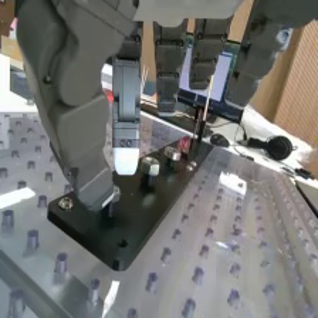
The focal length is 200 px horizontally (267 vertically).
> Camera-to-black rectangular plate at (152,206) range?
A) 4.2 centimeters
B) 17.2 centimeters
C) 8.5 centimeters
B
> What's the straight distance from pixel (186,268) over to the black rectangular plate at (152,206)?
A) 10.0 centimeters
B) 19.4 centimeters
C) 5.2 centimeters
C
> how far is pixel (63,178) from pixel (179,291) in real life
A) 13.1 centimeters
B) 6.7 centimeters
A
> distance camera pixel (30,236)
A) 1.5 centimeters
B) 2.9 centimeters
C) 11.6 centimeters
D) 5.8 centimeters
C
